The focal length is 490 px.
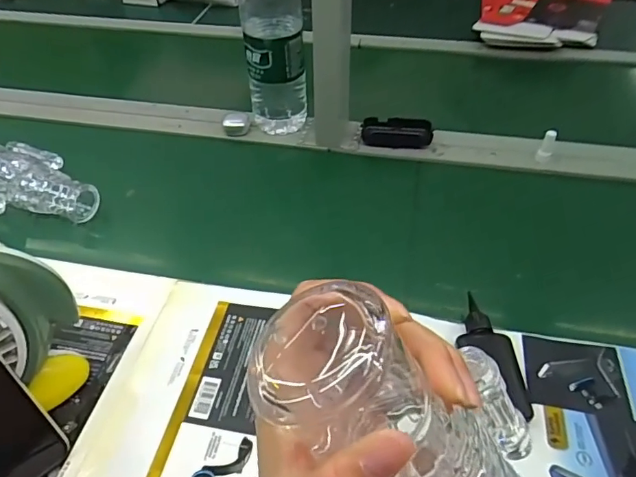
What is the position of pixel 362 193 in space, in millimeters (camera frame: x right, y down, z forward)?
(66, -67, 722)

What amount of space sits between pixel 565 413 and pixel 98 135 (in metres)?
0.76

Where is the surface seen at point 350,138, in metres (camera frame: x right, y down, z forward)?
(0.053, -0.161, 0.795)

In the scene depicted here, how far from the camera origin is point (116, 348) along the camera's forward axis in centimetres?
51.9

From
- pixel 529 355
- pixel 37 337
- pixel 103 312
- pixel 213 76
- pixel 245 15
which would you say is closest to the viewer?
pixel 37 337

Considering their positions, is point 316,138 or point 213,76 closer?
point 316,138

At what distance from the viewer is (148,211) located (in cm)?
70.8

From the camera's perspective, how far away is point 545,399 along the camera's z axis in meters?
0.47

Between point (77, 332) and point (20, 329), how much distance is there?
12.7cm

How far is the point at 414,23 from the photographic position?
40.32 inches

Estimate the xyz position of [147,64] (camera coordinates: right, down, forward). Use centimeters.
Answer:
(-63.5, -65.0, 182.6)

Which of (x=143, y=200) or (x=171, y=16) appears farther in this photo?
(x=171, y=16)

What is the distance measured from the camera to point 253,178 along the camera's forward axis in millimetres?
749

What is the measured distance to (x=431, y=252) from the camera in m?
0.62

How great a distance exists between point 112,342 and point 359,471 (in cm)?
44.5

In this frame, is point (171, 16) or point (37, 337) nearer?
point (37, 337)

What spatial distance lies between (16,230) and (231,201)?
0.30 m

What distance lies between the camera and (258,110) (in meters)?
0.80

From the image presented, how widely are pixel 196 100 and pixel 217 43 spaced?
24.4 cm

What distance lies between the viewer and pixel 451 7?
1.16m

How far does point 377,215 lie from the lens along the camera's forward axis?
68.4 centimetres

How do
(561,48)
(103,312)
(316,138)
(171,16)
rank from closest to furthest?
1. (103,312)
2. (316,138)
3. (561,48)
4. (171,16)

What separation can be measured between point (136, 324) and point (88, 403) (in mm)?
99
